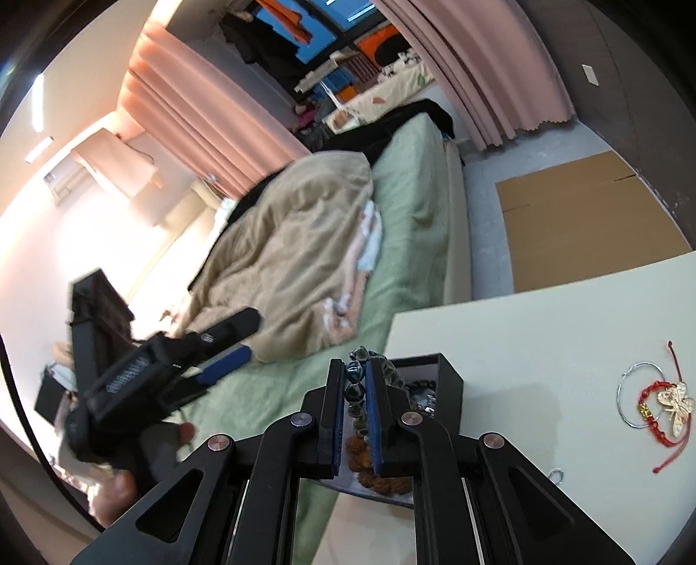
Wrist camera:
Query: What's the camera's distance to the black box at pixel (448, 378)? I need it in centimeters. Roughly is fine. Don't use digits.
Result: Nineteen centimetres.
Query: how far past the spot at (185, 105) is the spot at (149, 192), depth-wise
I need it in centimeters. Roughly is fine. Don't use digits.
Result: Thirty-four centimetres.
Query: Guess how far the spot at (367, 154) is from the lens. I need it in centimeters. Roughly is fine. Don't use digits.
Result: Eighty-five centimetres.
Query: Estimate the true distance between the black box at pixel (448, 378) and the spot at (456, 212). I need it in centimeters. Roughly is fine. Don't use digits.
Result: Sixty-nine centimetres.
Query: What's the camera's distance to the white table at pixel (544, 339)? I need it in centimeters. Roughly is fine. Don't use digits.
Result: Nineteen centimetres.
